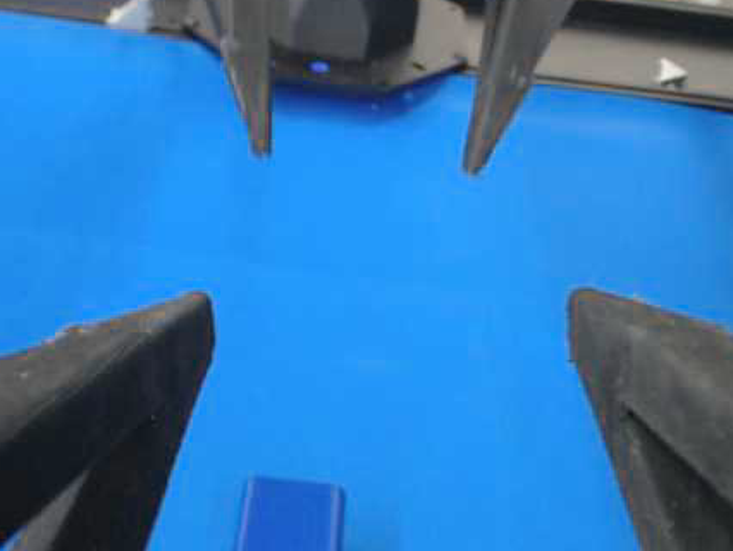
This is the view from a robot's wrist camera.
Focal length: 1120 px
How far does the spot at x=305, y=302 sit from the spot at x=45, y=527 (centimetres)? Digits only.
45.4

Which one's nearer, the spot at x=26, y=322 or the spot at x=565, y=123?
spot at x=26, y=322

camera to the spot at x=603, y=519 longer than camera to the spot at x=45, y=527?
yes

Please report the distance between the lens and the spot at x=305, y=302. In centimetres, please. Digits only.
58.1

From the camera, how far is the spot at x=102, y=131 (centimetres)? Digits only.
66.8

